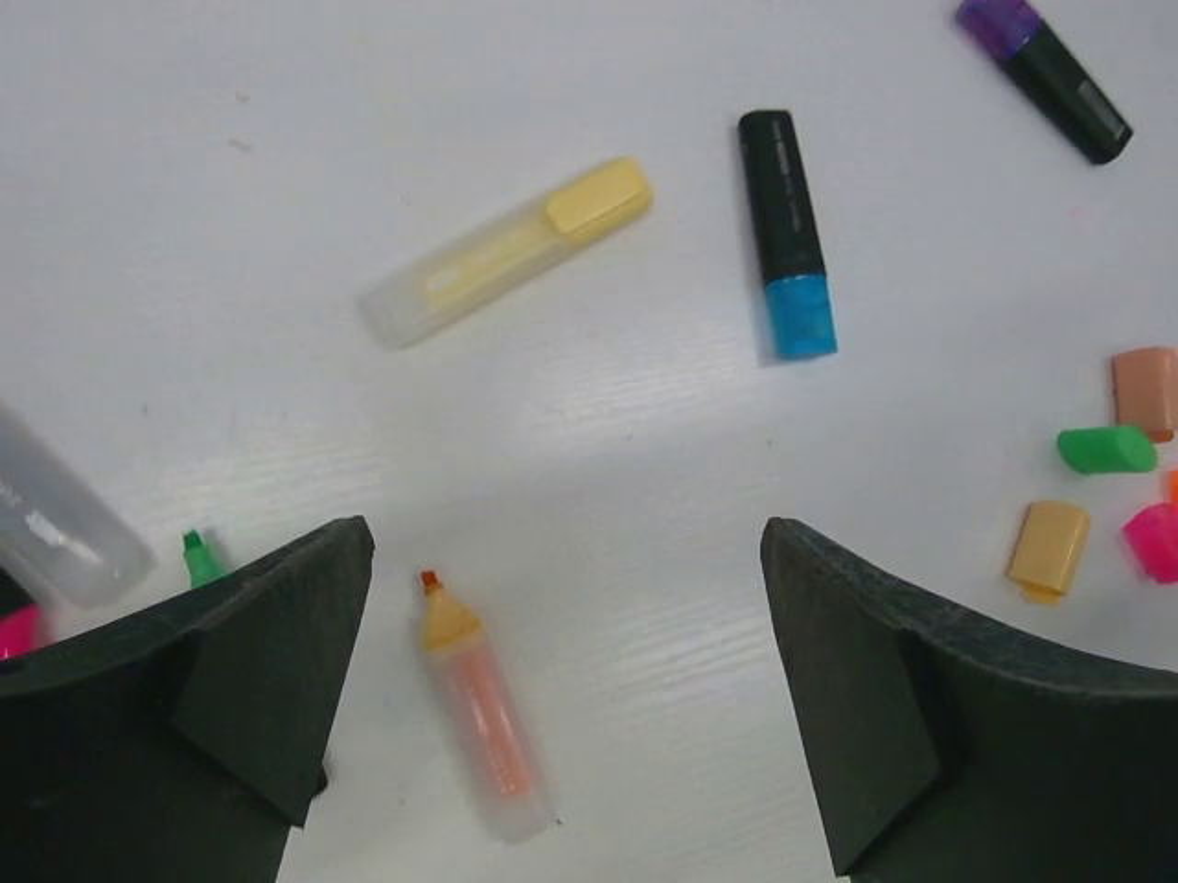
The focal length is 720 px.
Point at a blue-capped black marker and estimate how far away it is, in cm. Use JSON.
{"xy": [792, 262], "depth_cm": 29.1}
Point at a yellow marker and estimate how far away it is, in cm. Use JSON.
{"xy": [518, 247], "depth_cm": 26.8}
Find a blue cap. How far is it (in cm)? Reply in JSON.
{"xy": [799, 302], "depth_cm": 29.1}
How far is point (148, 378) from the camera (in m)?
0.25
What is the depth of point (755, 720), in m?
0.29
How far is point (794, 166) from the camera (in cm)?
29.6
